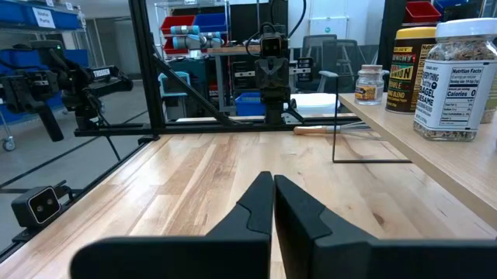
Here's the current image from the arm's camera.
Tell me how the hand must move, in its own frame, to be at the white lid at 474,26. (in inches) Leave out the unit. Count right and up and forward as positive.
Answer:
[6.8, 2.8, 5.1]
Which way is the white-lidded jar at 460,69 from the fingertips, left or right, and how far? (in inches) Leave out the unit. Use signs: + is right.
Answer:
6.8
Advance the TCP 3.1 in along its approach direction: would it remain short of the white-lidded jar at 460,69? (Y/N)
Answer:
Y.
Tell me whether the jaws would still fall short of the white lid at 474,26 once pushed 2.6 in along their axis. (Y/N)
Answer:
Y.
